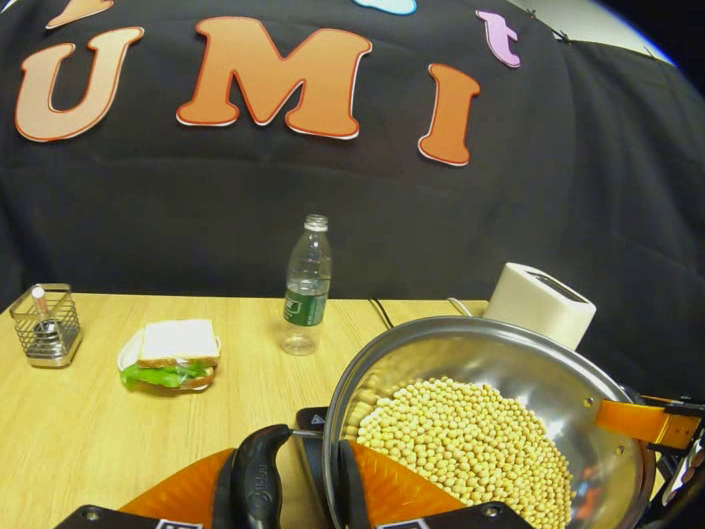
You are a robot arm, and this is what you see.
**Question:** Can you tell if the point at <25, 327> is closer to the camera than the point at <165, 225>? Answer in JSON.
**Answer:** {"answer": true}

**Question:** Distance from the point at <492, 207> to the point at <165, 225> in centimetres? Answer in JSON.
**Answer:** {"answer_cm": 72.7}

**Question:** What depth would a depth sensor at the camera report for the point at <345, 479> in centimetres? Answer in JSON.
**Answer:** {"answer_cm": 10.1}

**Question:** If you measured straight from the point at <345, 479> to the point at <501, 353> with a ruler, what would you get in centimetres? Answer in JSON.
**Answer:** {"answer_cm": 22.7}

